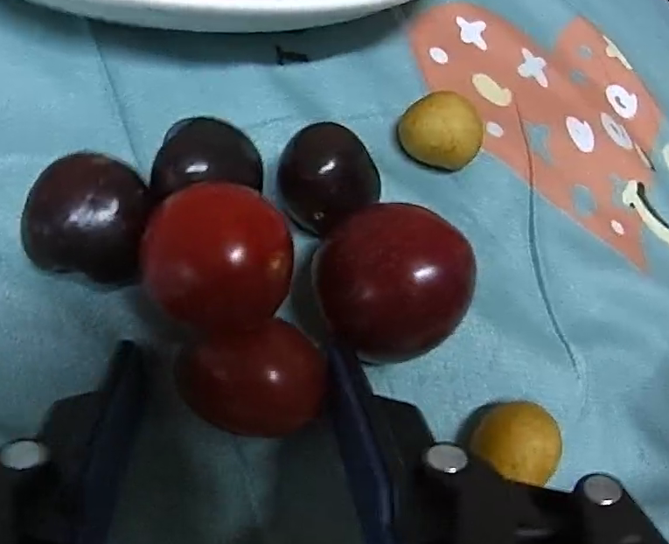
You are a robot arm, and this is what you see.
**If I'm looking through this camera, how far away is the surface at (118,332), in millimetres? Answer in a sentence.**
The distance between the lens and the surface at (118,332) is 121 millimeters.

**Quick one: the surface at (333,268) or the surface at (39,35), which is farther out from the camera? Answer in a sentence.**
Between the surface at (39,35) and the surface at (333,268), the object deeper in the scene is the surface at (39,35).

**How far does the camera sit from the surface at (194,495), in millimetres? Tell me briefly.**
The scene depth at the surface at (194,495) is 112 millimeters.

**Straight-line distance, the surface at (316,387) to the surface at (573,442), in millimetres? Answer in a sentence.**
Taking depth into account, the surface at (316,387) and the surface at (573,442) are 96 millimeters apart.

